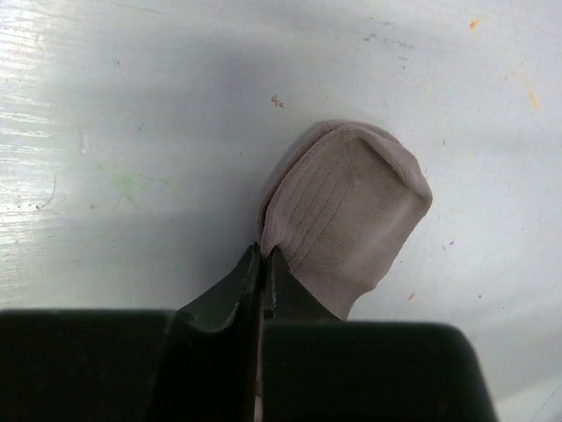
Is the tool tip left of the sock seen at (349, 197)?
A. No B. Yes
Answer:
B.
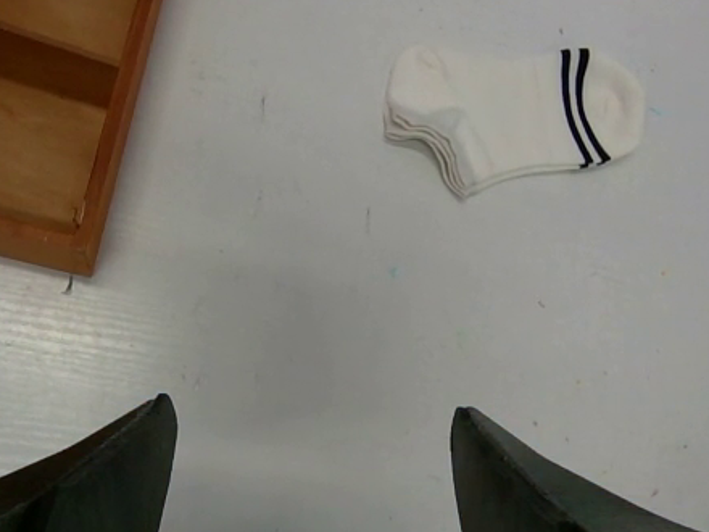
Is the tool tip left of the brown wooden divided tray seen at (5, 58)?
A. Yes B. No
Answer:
B.
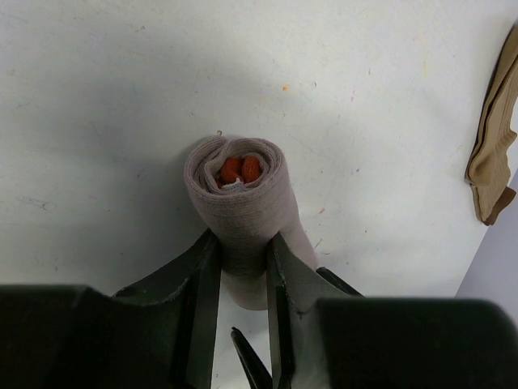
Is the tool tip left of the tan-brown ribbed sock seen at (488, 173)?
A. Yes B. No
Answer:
A.
